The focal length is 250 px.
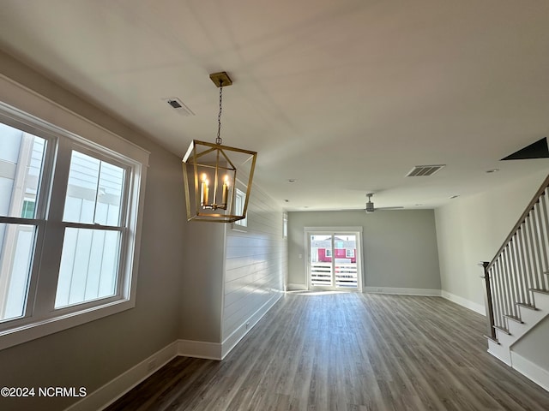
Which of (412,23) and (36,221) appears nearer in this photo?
(412,23)

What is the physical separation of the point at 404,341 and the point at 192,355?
10.8 ft

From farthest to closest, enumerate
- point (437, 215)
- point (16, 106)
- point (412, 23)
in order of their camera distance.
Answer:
point (437, 215) > point (16, 106) > point (412, 23)

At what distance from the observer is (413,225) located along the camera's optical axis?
8234 mm

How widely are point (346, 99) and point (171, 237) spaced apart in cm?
268

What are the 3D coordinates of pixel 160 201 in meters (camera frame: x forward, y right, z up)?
(3.21, -1.43, 0.05)

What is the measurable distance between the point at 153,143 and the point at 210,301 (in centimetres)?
219

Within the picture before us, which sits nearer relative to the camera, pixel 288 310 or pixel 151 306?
pixel 151 306

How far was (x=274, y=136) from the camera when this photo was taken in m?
2.87

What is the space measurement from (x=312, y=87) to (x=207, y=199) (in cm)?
126

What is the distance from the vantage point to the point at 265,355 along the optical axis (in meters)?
3.55

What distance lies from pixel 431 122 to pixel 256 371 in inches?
135

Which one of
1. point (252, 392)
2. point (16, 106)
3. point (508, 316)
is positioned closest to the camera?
point (16, 106)

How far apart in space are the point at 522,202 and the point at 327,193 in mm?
3447

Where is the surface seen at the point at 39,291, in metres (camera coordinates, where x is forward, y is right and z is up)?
(1.93, -1.78, -0.65)

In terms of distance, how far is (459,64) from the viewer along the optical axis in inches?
67.9

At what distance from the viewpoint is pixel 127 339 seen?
2662mm

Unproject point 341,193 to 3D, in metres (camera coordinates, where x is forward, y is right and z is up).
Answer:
(5.82, 1.54, 0.28)

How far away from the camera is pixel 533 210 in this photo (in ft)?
10.1

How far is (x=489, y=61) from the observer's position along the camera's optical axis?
5.54 feet

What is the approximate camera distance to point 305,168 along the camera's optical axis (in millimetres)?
3998

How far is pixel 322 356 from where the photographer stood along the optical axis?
3559 mm
